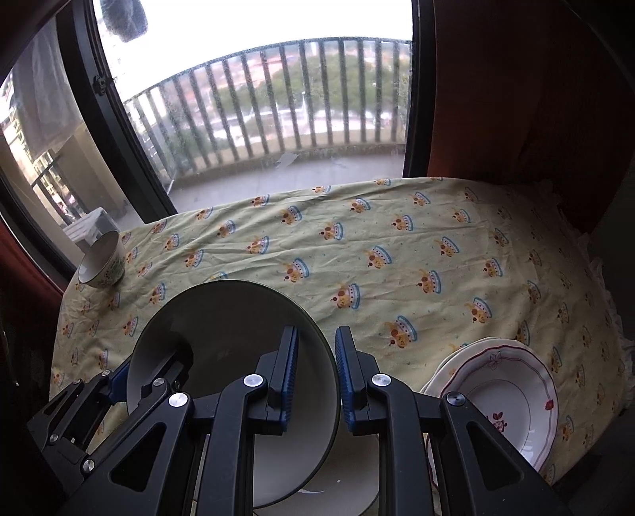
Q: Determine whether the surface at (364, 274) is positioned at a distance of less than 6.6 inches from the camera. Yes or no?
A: no
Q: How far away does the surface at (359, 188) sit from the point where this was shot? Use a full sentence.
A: From the lens, the surface at (359, 188) is about 16.9 inches away.
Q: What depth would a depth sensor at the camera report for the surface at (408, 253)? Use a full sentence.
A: The surface at (408, 253) is at a depth of 13.4 inches.
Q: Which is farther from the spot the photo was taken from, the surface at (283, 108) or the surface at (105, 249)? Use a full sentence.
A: Of the surface at (283, 108) and the surface at (105, 249), the one sitting further away is the surface at (283, 108).
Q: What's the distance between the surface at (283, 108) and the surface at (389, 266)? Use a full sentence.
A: The surface at (389, 266) lies at a distance from the surface at (283, 108) of about 17.8 inches.
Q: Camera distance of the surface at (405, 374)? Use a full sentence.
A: From the viewpoint of this photo, the surface at (405, 374) is 9.6 inches away.
